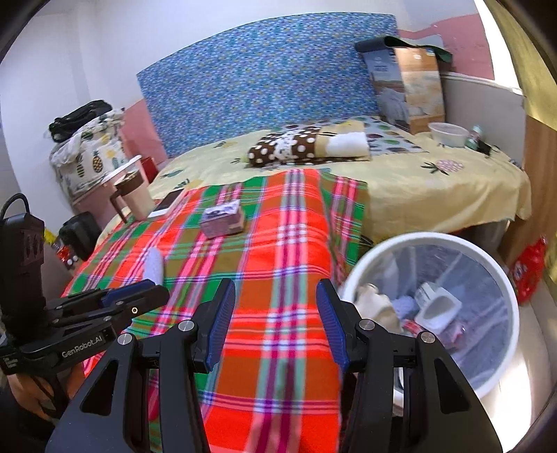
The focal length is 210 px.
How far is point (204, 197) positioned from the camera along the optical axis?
1.644 feet

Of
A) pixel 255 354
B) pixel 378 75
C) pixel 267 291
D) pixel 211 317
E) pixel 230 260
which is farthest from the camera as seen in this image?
pixel 378 75

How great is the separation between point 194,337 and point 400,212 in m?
0.619

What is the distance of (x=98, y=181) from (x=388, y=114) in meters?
1.768

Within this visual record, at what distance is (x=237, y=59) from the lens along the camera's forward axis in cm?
106.6

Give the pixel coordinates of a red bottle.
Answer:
[529,268]

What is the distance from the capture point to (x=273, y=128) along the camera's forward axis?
52.25 inches

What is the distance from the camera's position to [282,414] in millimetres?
132

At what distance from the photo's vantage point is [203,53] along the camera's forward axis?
1028 mm

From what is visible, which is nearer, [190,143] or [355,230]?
[355,230]

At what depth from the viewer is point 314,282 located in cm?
24.4

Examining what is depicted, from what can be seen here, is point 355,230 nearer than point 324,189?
Yes

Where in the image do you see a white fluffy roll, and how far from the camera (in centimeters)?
[154,267], 30.9 centimeters

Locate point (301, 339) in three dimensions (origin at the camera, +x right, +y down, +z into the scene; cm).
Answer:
(2.9, 10.5, 18.9)

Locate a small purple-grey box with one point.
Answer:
(223,220)

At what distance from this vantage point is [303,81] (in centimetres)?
113.7

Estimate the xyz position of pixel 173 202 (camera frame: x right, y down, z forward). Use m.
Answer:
(-0.265, -0.077, 0.530)

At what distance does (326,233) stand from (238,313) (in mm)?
183

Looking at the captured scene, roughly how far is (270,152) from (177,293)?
66.4 cm

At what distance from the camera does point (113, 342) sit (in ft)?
0.192
